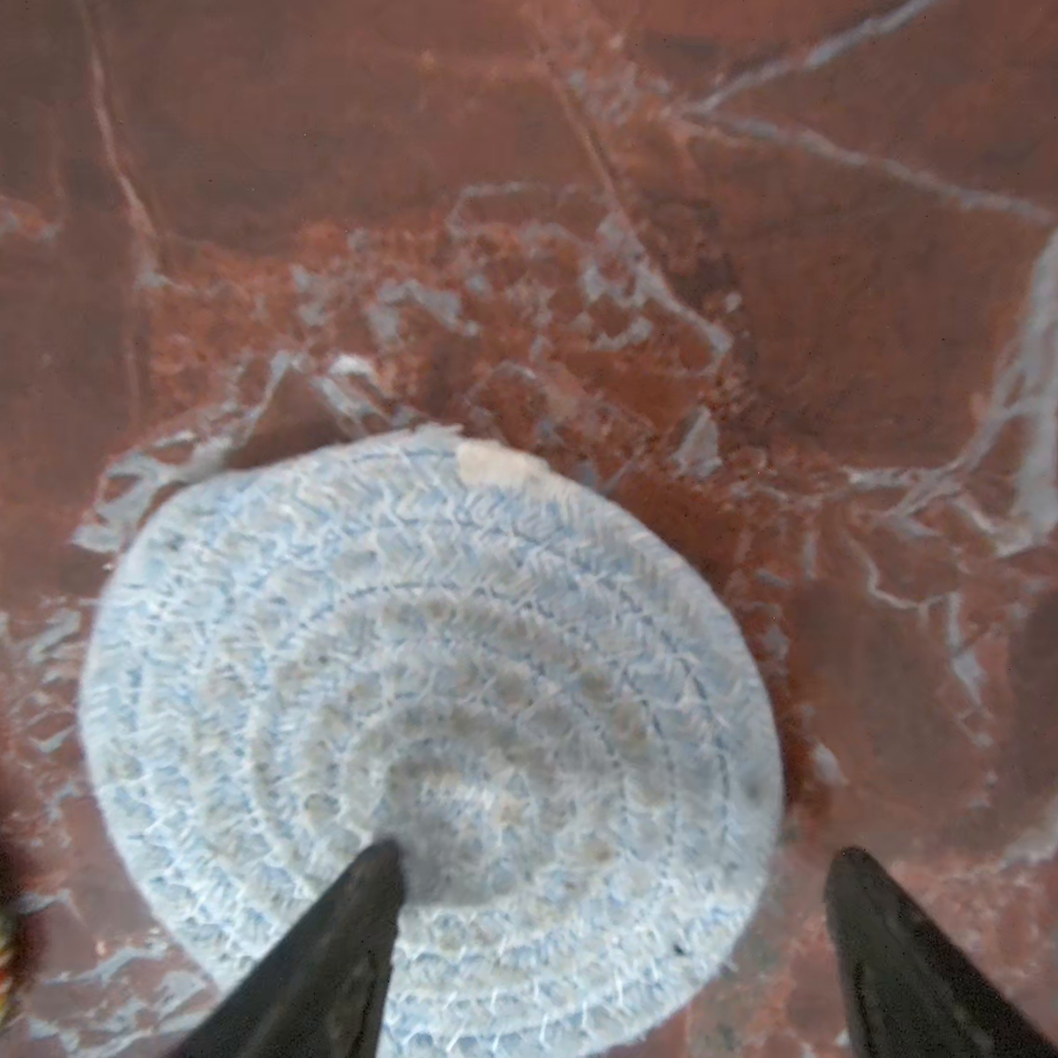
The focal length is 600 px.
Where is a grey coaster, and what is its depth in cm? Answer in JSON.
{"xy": [407, 644], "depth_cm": 8.8}
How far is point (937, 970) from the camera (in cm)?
6.7
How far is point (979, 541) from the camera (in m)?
0.09
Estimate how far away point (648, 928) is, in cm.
9.7
